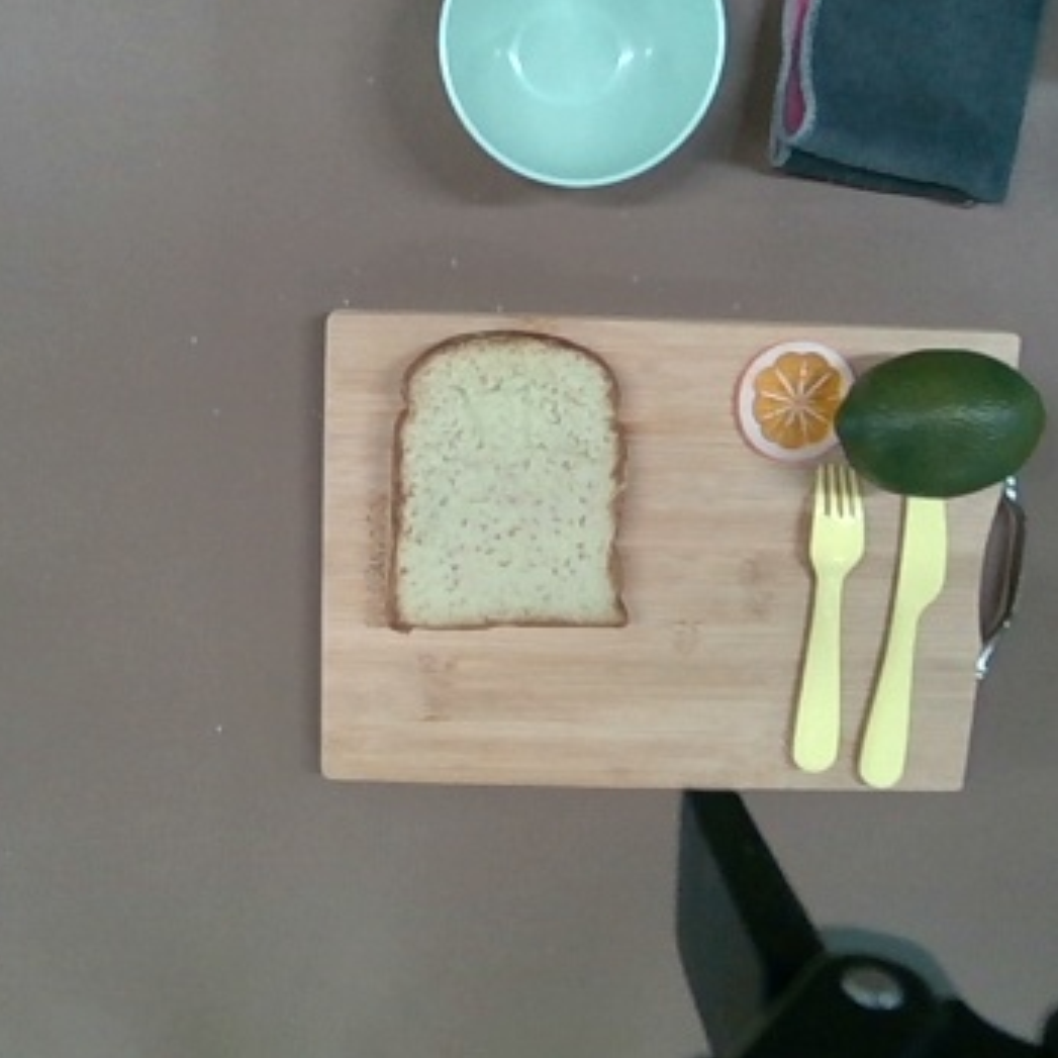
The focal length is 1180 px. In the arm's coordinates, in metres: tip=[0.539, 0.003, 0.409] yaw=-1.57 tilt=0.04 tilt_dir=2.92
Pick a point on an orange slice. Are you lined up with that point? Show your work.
Orange slice: at (789, 398)
Spot straight below the gripper: (399, 383)
Offset right in the picture: about 0.184 m
Offset up in the picture: about -0.009 m
Picture right, in the arm's axes = (cos(yaw), sin(yaw)) = (cos(-1.57), sin(-1.57)) = (0.001, -1.000)
Picture up, in the arm's axes = (-sin(yaw), cos(yaw)) = (1.000, 0.001)
Move = offset right * picture right + offset up * picture up = 0.184 * (0.001, -1.000) + (-0.009) * (1.000, 0.001) = (-0.009, -0.184) m
Goal = tip + move = (0.539, 0.003) + (-0.009, -0.184) = (0.530, -0.181) m
Distance to move = sqrt((-0.009)^2 + (-0.184)^2) = 0.184 m
Lined up (within 0.02 m)? 0.184 >= 0.02, so no
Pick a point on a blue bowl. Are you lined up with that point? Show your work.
Blue bowl: at (580, 7)
Spot straight below the gripper: (399, 383)
Offset right in the picture: about 0.083 m
Offset up in the picture: about 0.169 m
Picture right, in the arm's axes = (cos(yaw), sin(yaw)) = (cos(-1.57), sin(-1.57)) = (0.001, -1.000)
Picture up, in the arm's axes = (-sin(yaw), cos(yaw)) = (1.000, 0.001)
Move = offset right * picture right + offset up * picture up = 0.083 * (0.001, -1.000) + 0.169 * (1.000, 0.001) = (0.169, -0.083) m
Goal = tip + move = (0.539, 0.003) + (0.169, -0.083) = (0.708, -0.080) m
Distance to move = sqrt(0.169^2 + (-0.083)^2) = 0.188 m
Lined up (within 0.02 m)? 0.188 >= 0.02, so no
